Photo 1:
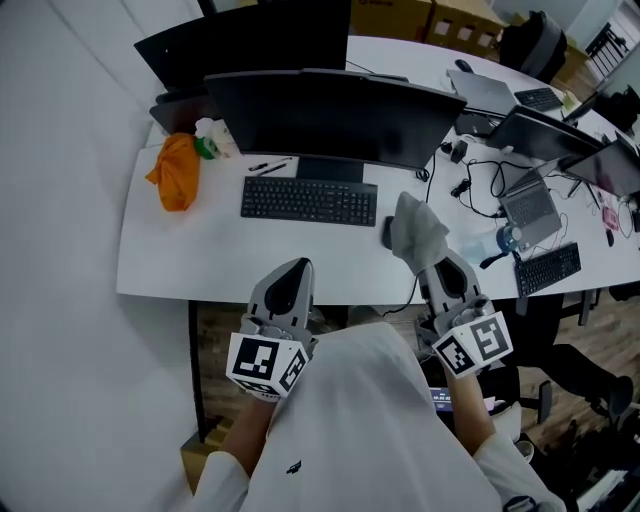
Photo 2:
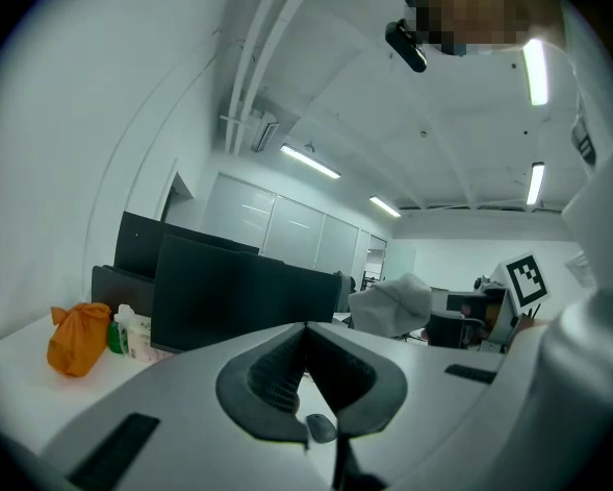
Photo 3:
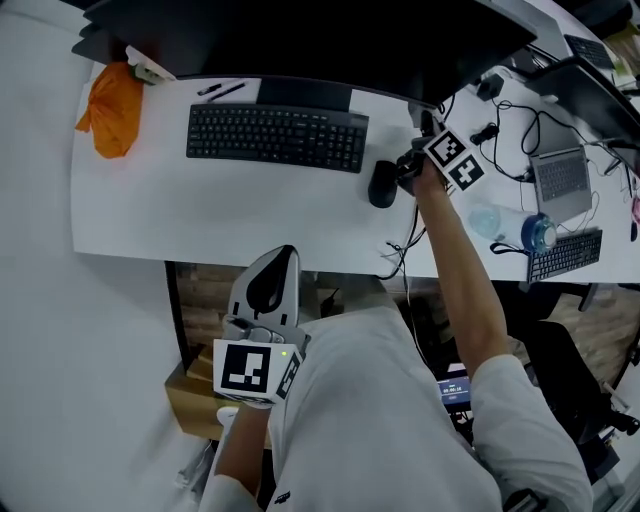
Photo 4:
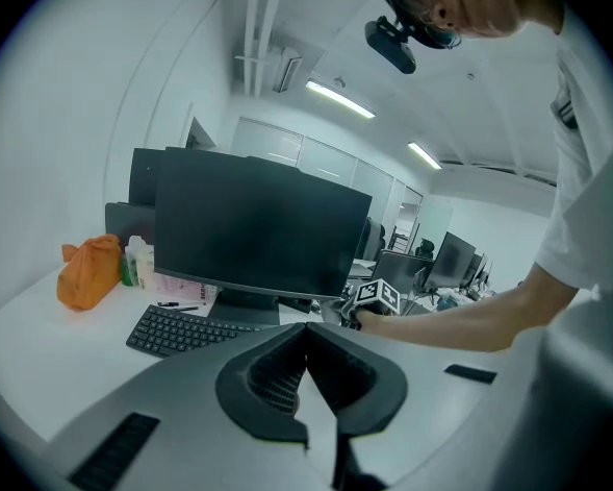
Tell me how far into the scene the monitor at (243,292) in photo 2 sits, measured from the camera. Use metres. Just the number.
0.40

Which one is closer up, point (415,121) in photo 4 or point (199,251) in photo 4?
point (199,251) in photo 4

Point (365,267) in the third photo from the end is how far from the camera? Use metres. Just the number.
4.31

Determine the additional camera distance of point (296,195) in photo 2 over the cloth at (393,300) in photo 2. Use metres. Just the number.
3.09

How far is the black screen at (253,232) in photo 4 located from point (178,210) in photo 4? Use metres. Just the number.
0.19

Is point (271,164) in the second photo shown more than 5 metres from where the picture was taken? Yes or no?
No.

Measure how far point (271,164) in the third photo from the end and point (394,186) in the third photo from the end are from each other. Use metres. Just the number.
3.25

